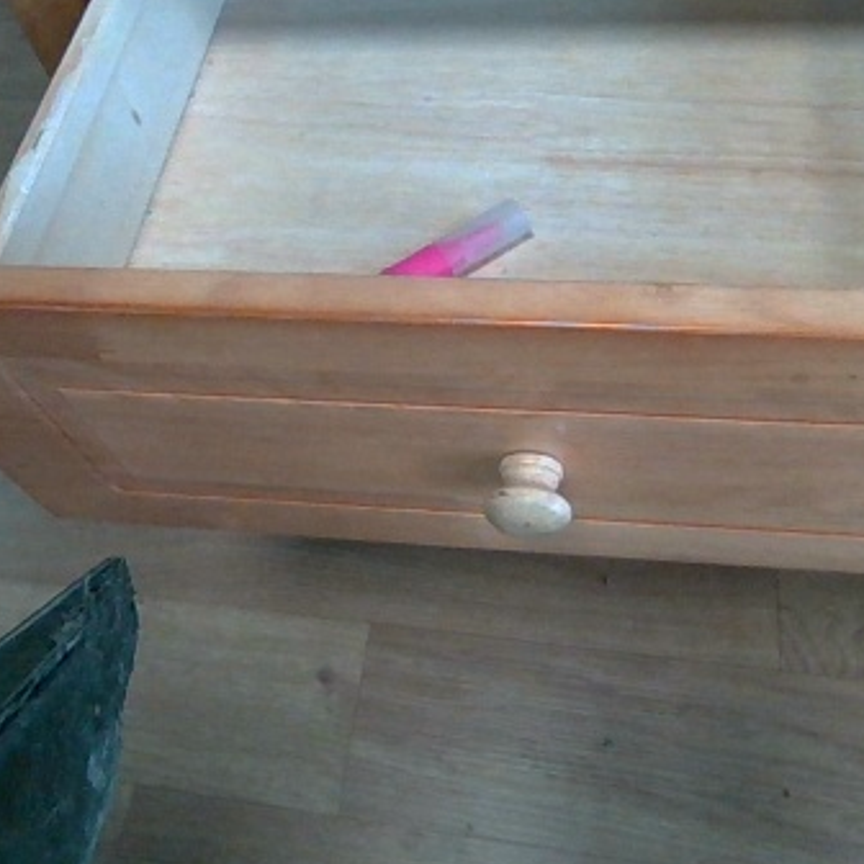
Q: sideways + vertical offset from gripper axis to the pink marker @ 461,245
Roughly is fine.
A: left: 1 centimetre; down: 8 centimetres
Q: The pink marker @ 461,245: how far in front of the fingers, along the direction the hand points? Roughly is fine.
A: 27 centimetres
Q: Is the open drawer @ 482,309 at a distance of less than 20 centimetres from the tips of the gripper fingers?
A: yes
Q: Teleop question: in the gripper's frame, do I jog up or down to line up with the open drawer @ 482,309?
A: down
